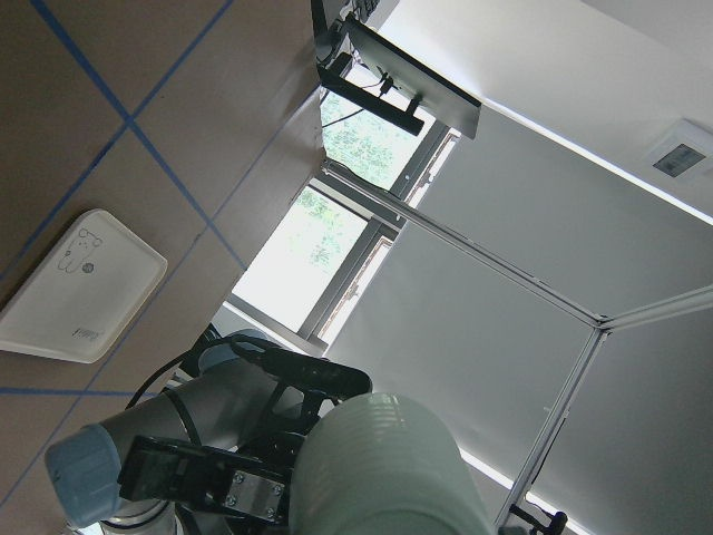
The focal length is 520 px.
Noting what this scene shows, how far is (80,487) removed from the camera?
0.410 m

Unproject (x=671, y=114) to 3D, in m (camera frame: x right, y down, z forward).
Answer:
(1.433, -0.708, 2.346)

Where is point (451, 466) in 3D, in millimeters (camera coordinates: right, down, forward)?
(34, 70, 185)

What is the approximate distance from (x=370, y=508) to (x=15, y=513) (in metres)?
1.127

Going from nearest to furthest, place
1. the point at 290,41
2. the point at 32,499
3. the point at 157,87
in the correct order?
the point at 157,87 → the point at 290,41 → the point at 32,499

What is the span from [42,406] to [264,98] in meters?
0.661

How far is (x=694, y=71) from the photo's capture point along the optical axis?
2.087 metres

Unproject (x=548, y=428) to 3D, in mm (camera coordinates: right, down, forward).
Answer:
(497, 411, 1337)

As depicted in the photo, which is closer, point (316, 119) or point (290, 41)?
point (290, 41)

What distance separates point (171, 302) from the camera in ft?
3.602

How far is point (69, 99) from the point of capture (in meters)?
0.560

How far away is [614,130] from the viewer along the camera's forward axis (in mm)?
2661

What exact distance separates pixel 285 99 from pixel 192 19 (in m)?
0.388

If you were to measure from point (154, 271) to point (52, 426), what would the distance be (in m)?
0.336

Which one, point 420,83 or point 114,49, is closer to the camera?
point 114,49

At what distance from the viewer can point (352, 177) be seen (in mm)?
1494

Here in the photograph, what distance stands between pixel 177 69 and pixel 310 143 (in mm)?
638

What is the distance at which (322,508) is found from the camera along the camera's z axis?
17.5 centimetres

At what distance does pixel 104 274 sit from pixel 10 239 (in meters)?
0.216

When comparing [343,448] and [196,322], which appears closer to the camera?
[343,448]

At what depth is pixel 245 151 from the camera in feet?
3.330

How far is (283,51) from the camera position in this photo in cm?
92.9

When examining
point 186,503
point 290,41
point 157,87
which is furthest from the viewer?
point 290,41
